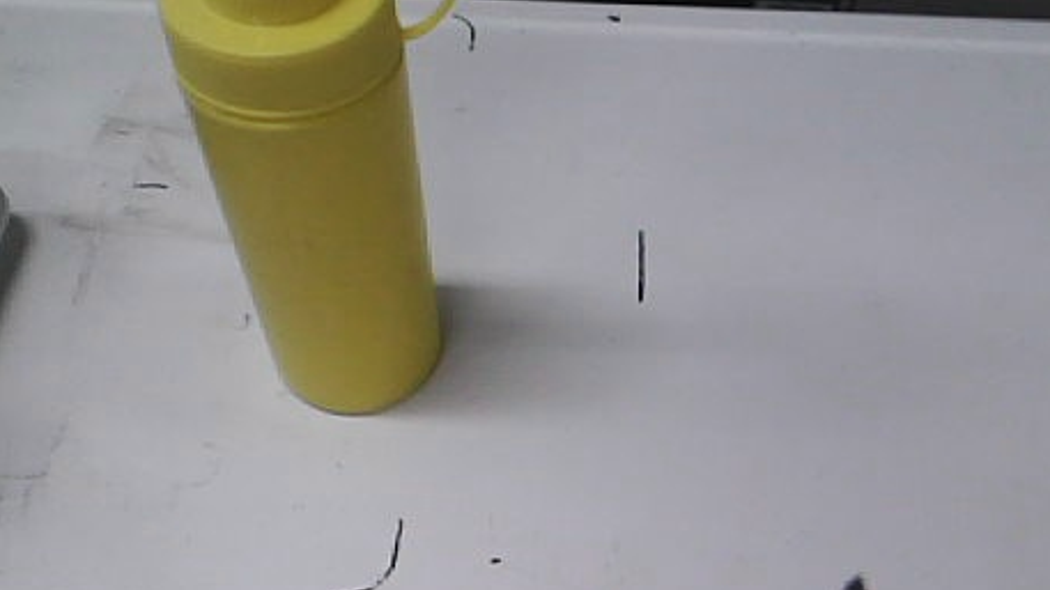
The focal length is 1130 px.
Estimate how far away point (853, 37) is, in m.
0.541
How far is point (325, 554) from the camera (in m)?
0.384
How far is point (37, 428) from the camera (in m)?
0.407
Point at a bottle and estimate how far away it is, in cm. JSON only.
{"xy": [286, 35], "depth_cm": 28.5}
